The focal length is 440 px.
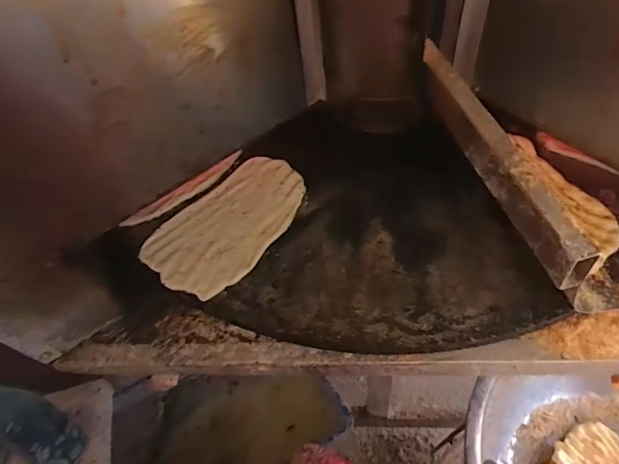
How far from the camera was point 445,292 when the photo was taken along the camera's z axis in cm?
59.5

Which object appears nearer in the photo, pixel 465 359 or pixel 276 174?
pixel 465 359

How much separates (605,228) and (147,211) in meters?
0.653

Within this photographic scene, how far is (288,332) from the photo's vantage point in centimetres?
58.5

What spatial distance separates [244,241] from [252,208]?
0.057 metres

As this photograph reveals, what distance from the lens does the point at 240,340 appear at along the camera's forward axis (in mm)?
641

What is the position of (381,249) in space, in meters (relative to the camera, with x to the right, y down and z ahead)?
(0.105, 0.026, 0.637)

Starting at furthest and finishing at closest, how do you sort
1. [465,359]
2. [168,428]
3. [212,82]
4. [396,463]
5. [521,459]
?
[396,463], [168,428], [521,459], [465,359], [212,82]

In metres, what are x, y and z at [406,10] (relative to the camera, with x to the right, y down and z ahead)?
(0.123, -0.281, 0.555)

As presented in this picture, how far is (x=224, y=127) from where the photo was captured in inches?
23.27

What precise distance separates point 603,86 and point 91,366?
0.765m

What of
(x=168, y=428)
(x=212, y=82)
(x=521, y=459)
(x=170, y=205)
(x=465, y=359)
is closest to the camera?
(x=212, y=82)

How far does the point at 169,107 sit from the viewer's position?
55.0 centimetres

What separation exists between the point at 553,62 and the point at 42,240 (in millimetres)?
630

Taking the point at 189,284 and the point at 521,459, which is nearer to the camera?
the point at 189,284

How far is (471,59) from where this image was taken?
60.4 cm

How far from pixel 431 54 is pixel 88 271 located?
51.6cm

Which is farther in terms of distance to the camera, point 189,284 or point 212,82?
point 189,284

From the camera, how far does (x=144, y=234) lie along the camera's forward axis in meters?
0.651

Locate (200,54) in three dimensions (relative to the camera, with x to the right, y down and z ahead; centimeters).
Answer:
(-12.1, -19.9, 50.7)

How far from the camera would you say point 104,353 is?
0.651 metres

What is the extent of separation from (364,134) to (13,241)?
469 mm

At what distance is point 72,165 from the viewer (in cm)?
45.4
